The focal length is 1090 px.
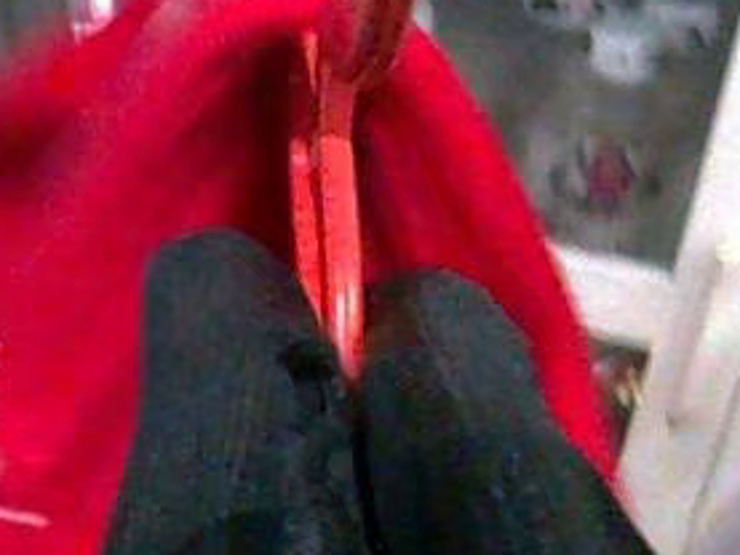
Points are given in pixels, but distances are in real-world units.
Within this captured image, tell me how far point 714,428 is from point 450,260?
76.1 centimetres

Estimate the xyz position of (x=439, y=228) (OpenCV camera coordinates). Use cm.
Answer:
(0.7, -0.5, 11.6)

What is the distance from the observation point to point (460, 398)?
7.2cm

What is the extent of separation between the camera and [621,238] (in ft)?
2.64

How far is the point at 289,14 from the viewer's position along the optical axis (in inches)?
4.01

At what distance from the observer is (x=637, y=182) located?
801 mm

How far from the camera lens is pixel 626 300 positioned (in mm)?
797

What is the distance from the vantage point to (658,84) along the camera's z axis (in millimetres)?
782

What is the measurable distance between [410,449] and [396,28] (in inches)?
1.60

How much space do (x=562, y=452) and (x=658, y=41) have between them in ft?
2.48

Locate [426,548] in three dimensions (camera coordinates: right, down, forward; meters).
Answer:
(0.003, 0.016, 0.065)

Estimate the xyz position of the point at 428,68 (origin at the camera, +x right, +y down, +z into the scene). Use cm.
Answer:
(0.5, -2.1, 10.6)

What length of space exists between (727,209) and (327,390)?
2.353 ft

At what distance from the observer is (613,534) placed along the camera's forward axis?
2.61 inches

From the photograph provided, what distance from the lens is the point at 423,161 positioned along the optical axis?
111 mm

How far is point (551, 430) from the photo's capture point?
72 millimetres
